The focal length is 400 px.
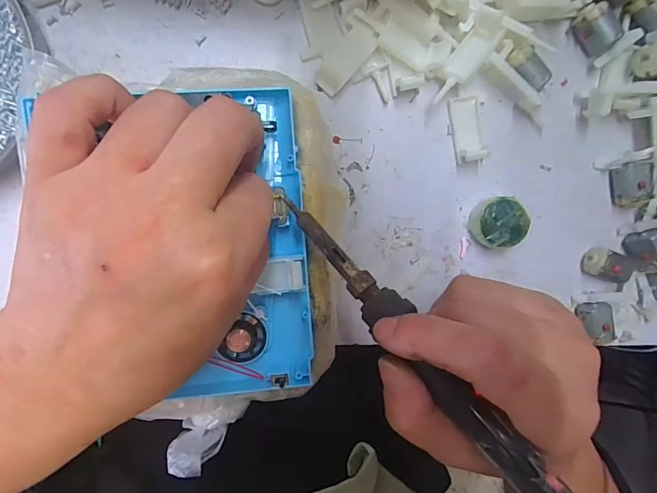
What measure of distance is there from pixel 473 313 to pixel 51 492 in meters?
0.307

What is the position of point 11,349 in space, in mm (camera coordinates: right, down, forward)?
(-106, 34, 133)

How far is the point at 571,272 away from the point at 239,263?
24.2 cm

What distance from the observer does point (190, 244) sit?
124mm

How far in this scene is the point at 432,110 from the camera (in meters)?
0.254

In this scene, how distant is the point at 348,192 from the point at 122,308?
0.532 feet

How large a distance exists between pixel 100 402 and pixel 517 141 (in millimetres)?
266

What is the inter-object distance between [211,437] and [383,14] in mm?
271

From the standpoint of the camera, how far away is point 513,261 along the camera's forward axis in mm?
270

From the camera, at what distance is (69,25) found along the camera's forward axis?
0.232 metres

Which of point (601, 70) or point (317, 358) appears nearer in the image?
point (317, 358)

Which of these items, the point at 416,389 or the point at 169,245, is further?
the point at 416,389

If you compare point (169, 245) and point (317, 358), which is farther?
point (317, 358)

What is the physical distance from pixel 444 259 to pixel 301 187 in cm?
11.4

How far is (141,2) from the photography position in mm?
233

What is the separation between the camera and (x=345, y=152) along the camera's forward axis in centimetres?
25.2

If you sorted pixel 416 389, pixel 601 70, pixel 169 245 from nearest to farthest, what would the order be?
pixel 169 245, pixel 416 389, pixel 601 70

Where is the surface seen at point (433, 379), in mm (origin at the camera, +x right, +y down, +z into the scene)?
(44, 55, 164)

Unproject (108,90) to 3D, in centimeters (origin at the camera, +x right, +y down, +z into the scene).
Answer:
(-7.6, -5.4, 13.8)

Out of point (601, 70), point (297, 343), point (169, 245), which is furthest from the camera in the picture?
point (601, 70)

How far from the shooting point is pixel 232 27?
9.41 inches

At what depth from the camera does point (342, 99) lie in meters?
0.249

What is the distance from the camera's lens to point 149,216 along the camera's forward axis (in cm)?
12.2
